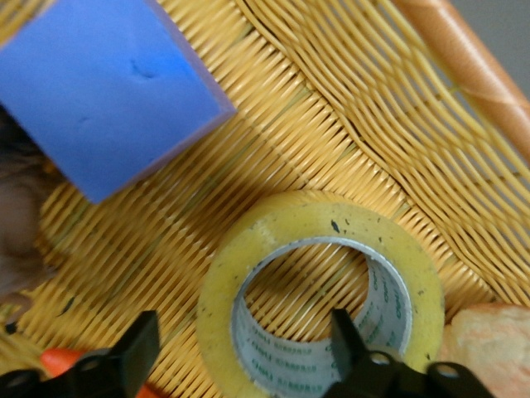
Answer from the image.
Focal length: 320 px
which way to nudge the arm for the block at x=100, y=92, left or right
left
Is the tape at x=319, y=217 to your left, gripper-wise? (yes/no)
no
